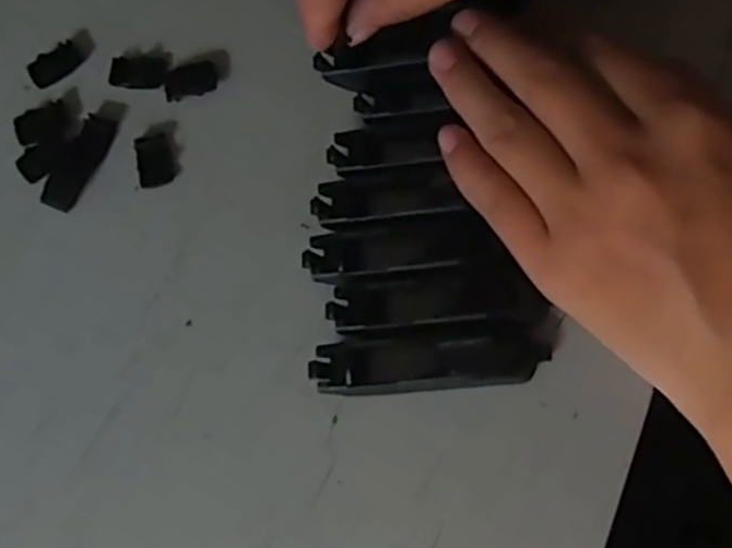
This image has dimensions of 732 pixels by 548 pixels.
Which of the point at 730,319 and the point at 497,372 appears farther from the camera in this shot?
the point at 497,372

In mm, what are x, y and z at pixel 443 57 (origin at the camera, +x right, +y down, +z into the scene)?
(26, -72, 243)

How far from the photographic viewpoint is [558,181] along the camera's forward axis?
210 mm

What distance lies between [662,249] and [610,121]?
3.8 centimetres

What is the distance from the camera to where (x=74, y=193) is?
27.8 centimetres

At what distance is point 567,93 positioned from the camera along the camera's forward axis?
0.696 ft

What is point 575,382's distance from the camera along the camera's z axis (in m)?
0.243

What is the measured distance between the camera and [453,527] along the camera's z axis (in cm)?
24.6

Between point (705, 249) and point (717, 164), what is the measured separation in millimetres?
24

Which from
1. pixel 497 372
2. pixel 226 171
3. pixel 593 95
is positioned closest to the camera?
pixel 593 95

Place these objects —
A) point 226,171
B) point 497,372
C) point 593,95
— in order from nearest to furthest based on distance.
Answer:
point 593,95, point 497,372, point 226,171

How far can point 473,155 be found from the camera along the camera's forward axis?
0.230m

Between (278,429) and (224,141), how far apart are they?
0.351 feet

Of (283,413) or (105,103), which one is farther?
(105,103)

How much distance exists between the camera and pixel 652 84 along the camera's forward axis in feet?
0.671

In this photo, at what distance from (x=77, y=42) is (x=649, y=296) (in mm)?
233

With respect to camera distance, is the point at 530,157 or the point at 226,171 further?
the point at 226,171

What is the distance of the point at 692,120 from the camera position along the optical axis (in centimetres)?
19.4

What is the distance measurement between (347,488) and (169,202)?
0.120 metres

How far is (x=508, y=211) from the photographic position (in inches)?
8.77

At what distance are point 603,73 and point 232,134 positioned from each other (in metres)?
0.136

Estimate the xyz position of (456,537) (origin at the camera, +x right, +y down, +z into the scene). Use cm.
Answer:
(2.9, 8.4, 24.4)

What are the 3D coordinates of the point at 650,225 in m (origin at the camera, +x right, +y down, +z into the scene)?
(0.077, -0.013, 0.200)
